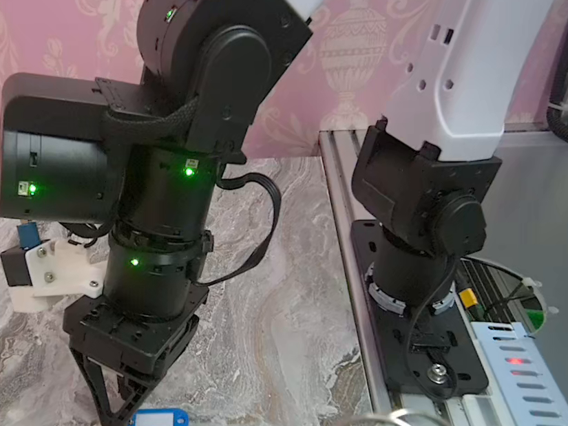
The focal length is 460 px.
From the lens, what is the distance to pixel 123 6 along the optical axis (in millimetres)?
604

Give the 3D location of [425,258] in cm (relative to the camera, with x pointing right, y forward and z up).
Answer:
(10.2, 39.8, -3.5)

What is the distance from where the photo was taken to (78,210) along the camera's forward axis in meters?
0.22

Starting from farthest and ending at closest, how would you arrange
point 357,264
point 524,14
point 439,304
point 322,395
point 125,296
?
point 357,264
point 439,304
point 322,395
point 524,14
point 125,296

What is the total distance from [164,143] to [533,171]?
0.53 m

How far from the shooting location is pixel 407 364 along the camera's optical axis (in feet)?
1.28

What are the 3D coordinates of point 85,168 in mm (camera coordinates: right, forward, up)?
(-98, 215, 21)

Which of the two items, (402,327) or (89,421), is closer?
(89,421)

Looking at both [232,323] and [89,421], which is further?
[232,323]

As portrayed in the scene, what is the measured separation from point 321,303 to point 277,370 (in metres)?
0.09

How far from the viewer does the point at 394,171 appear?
1.223 ft

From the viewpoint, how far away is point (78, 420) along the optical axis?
32.7 cm

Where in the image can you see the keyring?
(158,422)

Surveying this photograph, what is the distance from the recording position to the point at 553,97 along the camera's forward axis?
70.6 cm

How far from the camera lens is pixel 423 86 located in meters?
0.35

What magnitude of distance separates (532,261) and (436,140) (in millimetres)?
229

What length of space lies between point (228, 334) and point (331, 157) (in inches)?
12.64

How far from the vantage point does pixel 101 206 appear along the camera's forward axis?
8.91 inches
